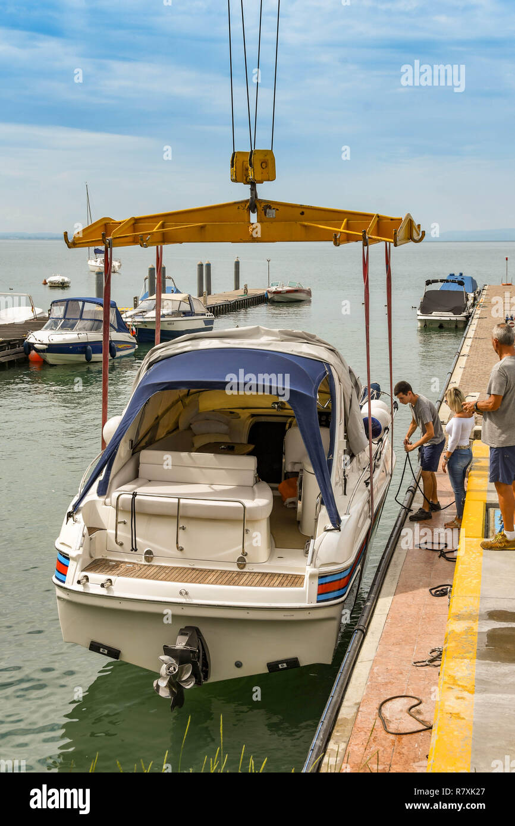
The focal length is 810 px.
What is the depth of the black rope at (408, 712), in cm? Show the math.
Endpoints: (381, 724), (431, 724)
Physical size ≈ 34.9 cm
Size in pixels = 431 − 381 = 50 px
Distance = focal length × physical size ÷ size in pixels = 810 × 34.9 ÷ 50 = 565.4 cm
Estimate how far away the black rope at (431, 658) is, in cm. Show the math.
Endpoints: (412, 662), (441, 662)
Physical size ≈ 22.3 cm
Size in pixels = 441 − 412 = 29 px
Distance = focal length × physical size ÷ size in pixels = 810 × 22.3 ÷ 29 = 622.9 cm
